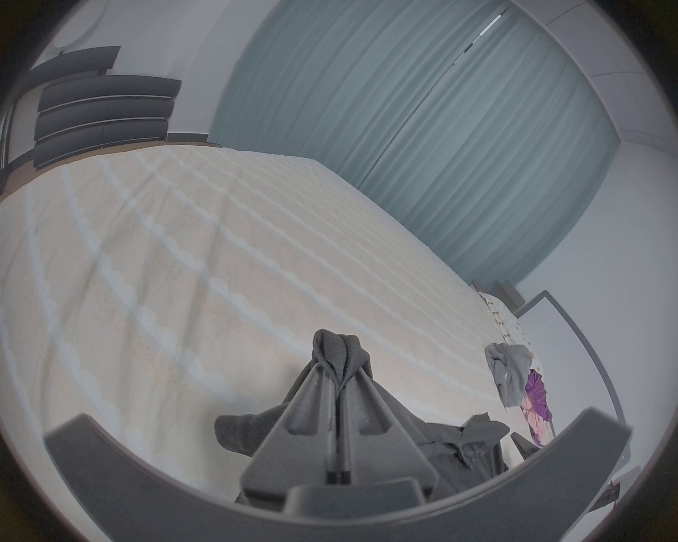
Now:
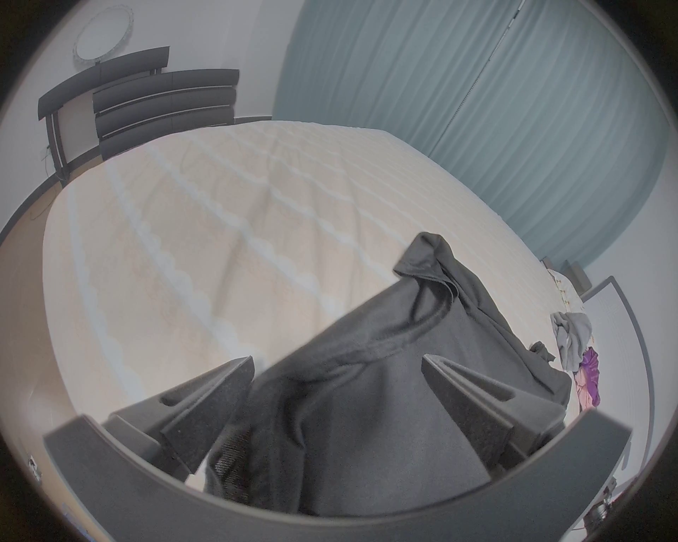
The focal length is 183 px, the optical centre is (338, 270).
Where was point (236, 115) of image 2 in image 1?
[170, 130]
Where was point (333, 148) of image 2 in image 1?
[225, 181]
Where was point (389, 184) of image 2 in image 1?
[283, 228]
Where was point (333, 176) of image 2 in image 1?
[196, 226]
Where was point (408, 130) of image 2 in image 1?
[340, 159]
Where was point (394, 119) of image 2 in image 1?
[328, 147]
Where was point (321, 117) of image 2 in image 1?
[256, 140]
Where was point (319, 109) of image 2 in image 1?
[255, 131]
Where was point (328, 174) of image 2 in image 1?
[192, 223]
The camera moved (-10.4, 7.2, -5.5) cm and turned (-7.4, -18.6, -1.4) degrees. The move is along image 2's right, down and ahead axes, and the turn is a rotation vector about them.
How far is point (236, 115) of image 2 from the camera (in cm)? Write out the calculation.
Same point in image 1: (170, 130)
Lens distortion: too large to triangulate
Depth: about 128.8 cm
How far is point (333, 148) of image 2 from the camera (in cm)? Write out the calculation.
Same point in image 1: (225, 181)
Lens distortion: too large to triangulate
Depth: about 39.4 cm
